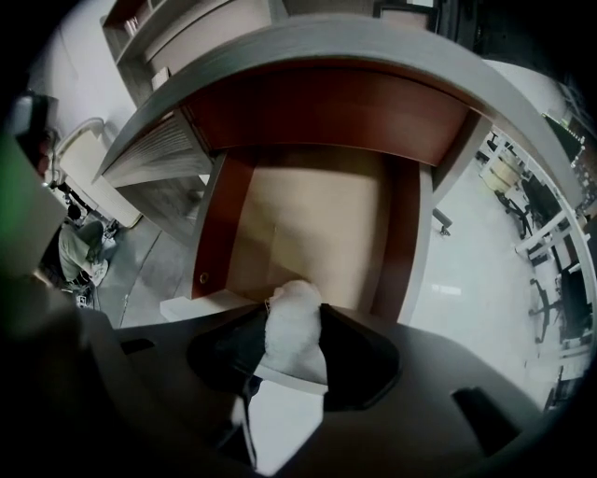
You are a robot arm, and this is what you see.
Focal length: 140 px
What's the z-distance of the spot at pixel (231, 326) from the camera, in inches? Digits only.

2.2

